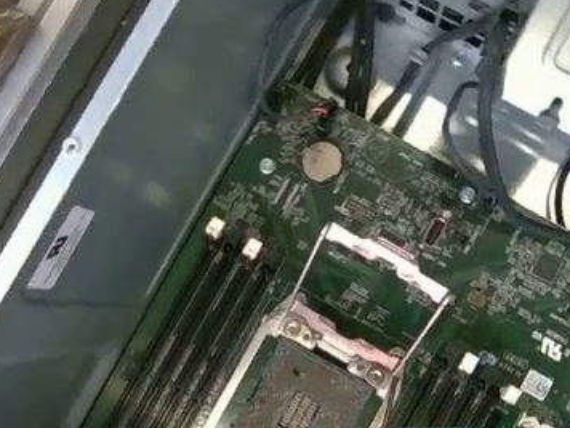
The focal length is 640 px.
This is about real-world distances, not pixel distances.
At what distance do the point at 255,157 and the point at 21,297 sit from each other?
14.9 centimetres

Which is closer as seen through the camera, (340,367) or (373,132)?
(340,367)

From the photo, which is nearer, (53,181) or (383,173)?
(53,181)

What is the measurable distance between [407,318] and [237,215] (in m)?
0.10

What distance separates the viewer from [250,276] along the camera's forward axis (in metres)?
0.31

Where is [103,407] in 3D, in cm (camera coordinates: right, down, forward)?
(-8.9, 9.5, 31.4)

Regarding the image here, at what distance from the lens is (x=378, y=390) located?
298mm

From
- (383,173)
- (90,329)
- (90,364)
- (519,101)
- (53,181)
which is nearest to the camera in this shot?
(53,181)

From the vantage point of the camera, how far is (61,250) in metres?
0.21

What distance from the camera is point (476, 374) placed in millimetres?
285

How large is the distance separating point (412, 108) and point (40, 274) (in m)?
0.21

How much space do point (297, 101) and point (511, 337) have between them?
0.16 m

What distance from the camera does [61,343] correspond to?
252 mm

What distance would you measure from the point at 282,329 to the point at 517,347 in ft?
0.38

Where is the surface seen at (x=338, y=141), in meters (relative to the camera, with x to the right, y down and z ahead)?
(0.027, -0.036, 0.322)

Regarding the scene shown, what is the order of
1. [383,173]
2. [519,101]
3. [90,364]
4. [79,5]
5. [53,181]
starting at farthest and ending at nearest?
[79,5] → [383,173] → [90,364] → [519,101] → [53,181]

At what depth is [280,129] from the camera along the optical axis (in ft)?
1.07

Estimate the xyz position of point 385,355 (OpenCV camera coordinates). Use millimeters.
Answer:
(47, 66, 292)

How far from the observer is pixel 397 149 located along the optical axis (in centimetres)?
31.9

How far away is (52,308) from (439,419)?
0.18m

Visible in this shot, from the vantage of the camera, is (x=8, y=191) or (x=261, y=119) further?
(x=261, y=119)

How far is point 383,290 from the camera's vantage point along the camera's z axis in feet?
1.01

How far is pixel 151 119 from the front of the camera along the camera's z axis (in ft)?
0.70
